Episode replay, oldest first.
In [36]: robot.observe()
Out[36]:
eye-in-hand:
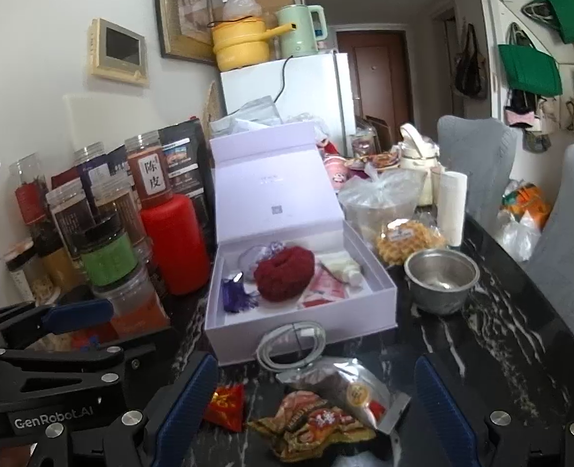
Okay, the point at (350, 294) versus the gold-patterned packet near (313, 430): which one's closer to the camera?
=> The gold-patterned packet near (313, 430).
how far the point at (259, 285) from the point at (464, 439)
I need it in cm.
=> 36.3 centimeters.
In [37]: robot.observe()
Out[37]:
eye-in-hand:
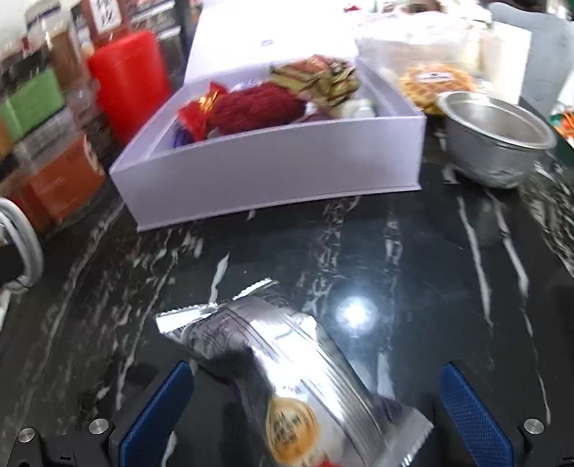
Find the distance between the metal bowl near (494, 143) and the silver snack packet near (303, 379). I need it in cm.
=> 18.8 centimeters.
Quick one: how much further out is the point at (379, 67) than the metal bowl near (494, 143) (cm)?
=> 15.9 centimeters.
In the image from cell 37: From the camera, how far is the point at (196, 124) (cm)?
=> 30.4 centimeters.
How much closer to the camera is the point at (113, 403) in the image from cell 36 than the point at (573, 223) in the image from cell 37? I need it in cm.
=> 7.4 centimeters.
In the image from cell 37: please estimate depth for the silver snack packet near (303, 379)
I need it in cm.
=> 8.6 centimeters.
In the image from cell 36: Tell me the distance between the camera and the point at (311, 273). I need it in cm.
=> 43.6 centimeters.
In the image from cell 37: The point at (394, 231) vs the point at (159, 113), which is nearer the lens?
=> The point at (394, 231).
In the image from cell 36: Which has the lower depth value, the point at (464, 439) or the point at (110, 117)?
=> The point at (464, 439).
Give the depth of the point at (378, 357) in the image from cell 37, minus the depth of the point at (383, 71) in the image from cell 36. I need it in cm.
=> -332.4 centimeters.
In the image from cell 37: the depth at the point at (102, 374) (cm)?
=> 14.1 centimeters.
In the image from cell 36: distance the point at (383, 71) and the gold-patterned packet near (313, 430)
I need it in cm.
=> 418.3 centimeters.
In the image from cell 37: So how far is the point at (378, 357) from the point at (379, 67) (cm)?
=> 33.5 centimeters.
